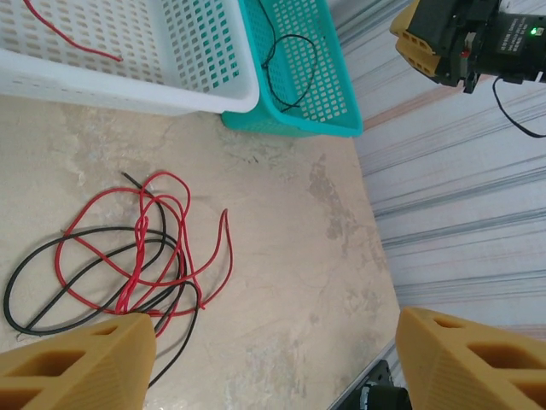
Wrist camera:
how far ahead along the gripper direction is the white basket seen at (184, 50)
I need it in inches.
Approx. 14.4 inches.

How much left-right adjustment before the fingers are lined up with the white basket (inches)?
4.2 inches to the left.

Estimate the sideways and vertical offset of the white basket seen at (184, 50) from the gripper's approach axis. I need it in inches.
4.2 inches to the left; 2.4 inches up.

